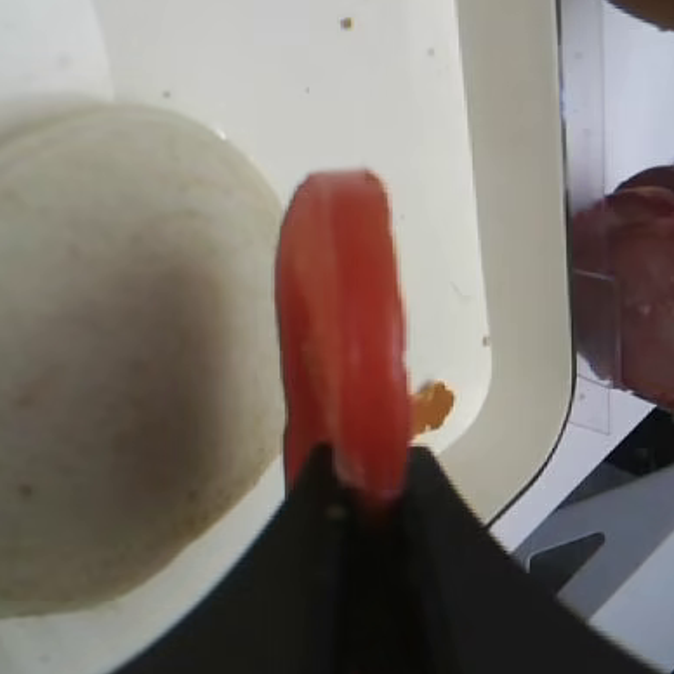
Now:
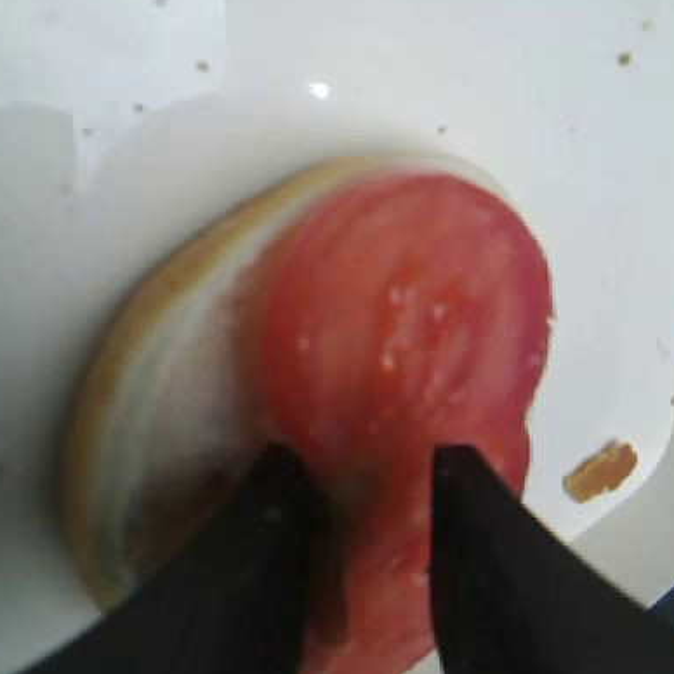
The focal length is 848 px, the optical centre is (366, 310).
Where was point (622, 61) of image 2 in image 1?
[346, 25]
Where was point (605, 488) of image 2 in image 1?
[427, 427]
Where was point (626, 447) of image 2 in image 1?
[440, 386]
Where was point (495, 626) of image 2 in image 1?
on the gripper
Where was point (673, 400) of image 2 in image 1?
[484, 341]
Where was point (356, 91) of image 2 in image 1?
[66, 63]
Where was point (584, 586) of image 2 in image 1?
on the gripper
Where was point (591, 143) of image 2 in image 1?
[332, 102]
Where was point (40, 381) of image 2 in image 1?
out of view
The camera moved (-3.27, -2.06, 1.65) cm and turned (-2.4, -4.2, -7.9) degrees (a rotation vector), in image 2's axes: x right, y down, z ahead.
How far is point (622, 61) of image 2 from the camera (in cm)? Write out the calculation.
Match in image 1: (346, 25)
Lens distortion: small
With the camera's turn undone = (346, 25) rotated by (2.4, 4.2, 7.9) degrees = (451, -12)
Shift in x = 451 - 622 = -171 px
Pixels from centre = 451 - 366 = 85 px
Depth = (focal length · move right - pixels from centre · move ahead) / shift = (848 · (-3.27) - 85 · 1.65) / (-171) = (-2772.96 - 140.25) / (-171) = -2913.21 / (-171) = 17.0 cm
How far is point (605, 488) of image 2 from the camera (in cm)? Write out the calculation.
Match in image 1: (427, 427)
Lens distortion: small
With the camera's turn undone = (427, 427) rotated by (2.4, 4.2, 7.9) degrees = (475, 403)
Shift in x = 475 - 605 = -130 px
Pixels from centre = 475 - 366 = 109 px
Depth = (focal length · move right - pixels from centre · move ahead) / shift = (848 · (-3.27) - 109 · 1.65) / (-130) = (-2772.96 - 179.85) / (-130) = -2952.81 / (-130) = 22.7 cm
